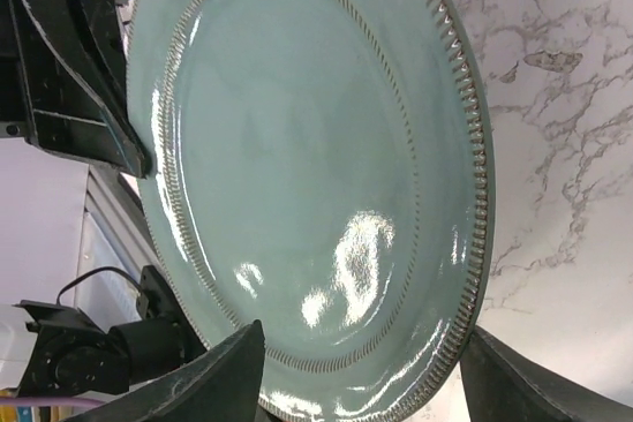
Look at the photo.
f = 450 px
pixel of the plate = (313, 190)
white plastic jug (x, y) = Not in the image.
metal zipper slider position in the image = No metal zipper slider visible.
